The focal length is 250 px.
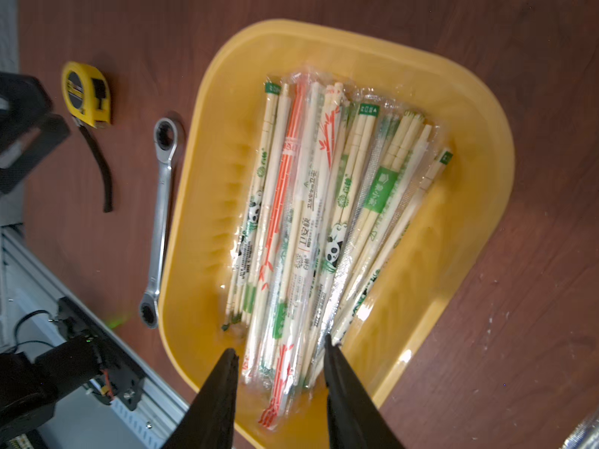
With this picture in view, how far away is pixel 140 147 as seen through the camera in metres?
0.25

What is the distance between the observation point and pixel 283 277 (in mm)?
193

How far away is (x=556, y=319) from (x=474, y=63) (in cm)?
14.6

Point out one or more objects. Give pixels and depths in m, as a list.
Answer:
- paired disposable chopsticks (310, 201): 0.177 m

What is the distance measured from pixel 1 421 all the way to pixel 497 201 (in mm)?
438

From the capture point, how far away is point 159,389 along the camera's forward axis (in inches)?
12.80

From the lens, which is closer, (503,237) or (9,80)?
(9,80)

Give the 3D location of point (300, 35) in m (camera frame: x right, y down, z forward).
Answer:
(0.000, -0.087, 0.124)

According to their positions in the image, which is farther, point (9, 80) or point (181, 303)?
point (181, 303)

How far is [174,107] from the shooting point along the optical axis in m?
0.23

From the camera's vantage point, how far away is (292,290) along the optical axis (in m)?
0.19

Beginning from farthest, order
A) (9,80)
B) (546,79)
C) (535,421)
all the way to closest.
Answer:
(535,421) → (546,79) → (9,80)

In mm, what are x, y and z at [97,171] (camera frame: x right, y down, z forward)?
(-238, -58, 283)

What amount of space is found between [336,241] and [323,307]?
0.158 ft

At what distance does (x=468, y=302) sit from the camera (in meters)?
0.17

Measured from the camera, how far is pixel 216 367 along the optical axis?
0.07m

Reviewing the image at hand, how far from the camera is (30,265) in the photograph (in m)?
0.40

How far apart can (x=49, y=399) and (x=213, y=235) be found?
0.932ft
